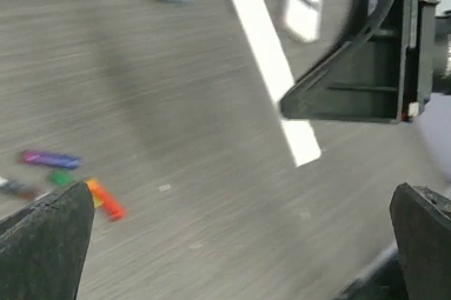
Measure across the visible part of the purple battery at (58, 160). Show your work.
Real size ≈ 4.6 cm
Edge pixels: (20, 155), (81, 163)
Apparent size = √((81 − 20)² + (163 − 155)²) = 62 px
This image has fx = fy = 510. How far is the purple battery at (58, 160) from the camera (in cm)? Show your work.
Depth = focal length × real size ÷ apparent size = 510 × 4.6 ÷ 62 = 37.8 cm
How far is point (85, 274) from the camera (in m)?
0.397
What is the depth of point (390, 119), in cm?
35.3
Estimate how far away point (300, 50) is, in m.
0.695
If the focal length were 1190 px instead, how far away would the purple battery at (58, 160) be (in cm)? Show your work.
Depth = focal length × real size ÷ apparent size = 1190 × 4.6 ÷ 62 = 88.3 cm
